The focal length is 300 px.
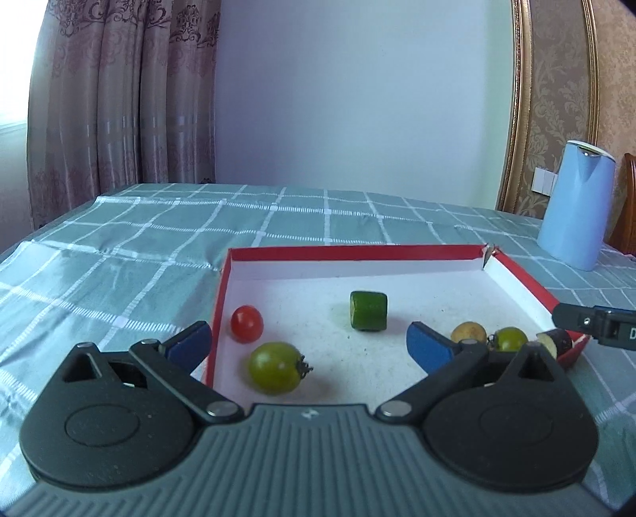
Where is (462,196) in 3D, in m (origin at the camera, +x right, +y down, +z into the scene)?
(0.607, -0.219, 1.055)

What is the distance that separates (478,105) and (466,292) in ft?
3.165

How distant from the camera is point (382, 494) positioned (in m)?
0.036

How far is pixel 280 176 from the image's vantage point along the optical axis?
49.47 inches

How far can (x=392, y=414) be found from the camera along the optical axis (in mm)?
58

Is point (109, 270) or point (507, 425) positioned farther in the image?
point (109, 270)

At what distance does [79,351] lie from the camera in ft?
0.239

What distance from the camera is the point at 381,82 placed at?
38.63 inches

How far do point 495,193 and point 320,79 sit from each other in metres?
0.832

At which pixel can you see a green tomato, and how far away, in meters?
[275,368], 0.164 meters

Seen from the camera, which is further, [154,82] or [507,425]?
[154,82]

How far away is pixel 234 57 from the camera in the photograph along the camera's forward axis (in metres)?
1.082

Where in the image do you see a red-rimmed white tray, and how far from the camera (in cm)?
(357,253), 31.2 cm

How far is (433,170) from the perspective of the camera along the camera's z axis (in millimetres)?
1057

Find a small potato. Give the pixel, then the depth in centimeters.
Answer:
(469, 331), 20.6 centimeters

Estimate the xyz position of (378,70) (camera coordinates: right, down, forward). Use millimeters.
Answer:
(264, -696, 964)

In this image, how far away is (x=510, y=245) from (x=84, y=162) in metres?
1.107

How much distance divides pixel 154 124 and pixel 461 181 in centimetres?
116.7

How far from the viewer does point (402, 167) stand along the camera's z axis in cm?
109.2

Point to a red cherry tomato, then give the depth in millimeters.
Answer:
(247, 329), 211 millimeters

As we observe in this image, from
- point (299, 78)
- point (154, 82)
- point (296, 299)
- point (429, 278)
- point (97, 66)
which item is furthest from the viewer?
point (299, 78)
